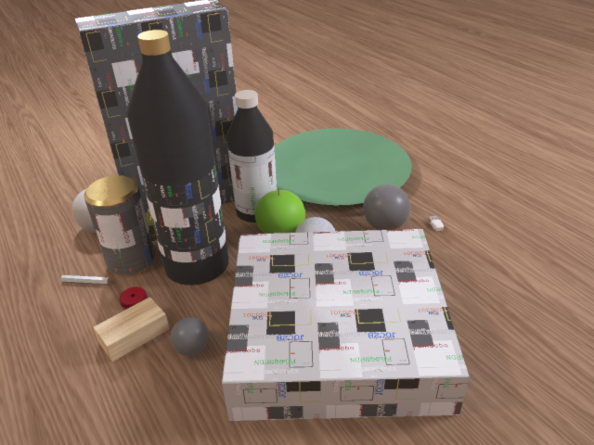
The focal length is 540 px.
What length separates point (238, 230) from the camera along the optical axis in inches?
31.30

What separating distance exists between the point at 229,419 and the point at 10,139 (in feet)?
2.59

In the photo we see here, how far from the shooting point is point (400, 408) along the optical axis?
53.3cm

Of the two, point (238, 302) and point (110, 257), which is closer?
point (238, 302)

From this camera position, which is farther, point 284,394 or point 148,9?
point 148,9

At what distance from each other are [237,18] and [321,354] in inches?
52.90

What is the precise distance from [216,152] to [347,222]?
0.22 m

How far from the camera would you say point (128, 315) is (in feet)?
2.06

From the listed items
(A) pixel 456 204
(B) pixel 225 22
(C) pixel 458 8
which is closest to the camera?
(B) pixel 225 22

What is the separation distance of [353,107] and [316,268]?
572mm

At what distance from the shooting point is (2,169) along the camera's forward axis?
958 millimetres

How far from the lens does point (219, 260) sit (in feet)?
2.31

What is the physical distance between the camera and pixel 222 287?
2.294 ft

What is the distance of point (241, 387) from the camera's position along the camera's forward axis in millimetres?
511

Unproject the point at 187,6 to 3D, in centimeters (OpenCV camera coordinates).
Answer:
(-14.2, -28.1, 70.1)

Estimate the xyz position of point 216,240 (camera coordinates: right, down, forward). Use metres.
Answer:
(-0.102, 0.023, 0.685)

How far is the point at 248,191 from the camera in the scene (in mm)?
775
